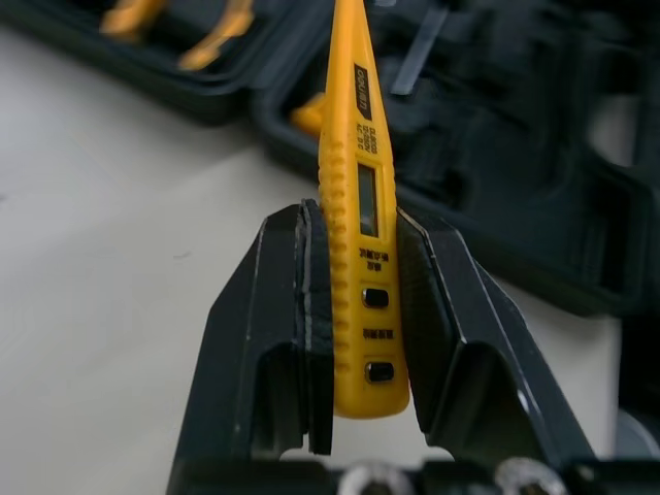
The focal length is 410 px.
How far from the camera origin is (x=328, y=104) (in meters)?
0.097

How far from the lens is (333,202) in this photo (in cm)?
8.3

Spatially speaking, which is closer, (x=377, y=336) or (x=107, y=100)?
(x=377, y=336)

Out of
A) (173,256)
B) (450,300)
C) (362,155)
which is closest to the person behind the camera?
(450,300)

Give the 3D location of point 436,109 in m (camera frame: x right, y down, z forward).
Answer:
(0.046, -0.061, 0.178)

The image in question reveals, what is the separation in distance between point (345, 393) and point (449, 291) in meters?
0.025

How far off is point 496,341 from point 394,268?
0.027 meters

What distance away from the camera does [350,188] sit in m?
0.084

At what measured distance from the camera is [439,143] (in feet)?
0.560

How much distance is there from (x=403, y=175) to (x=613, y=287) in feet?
0.312

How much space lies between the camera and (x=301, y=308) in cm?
6.1

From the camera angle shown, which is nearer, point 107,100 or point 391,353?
point 391,353

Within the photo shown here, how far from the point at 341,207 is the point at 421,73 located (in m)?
0.130

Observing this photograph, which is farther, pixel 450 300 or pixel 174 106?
pixel 174 106

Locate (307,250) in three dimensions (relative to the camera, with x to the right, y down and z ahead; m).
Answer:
(-0.004, 0.000, 0.069)

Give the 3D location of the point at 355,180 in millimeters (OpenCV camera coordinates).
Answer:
(5, -14, 86)

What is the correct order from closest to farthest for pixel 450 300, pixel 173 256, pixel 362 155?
pixel 450 300 → pixel 362 155 → pixel 173 256

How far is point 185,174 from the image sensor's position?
15.5 cm

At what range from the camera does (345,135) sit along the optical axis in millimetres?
91

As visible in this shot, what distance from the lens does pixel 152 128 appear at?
0.526 ft

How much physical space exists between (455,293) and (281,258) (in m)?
0.028

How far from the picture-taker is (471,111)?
0.181m

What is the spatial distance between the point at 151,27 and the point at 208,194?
0.084m
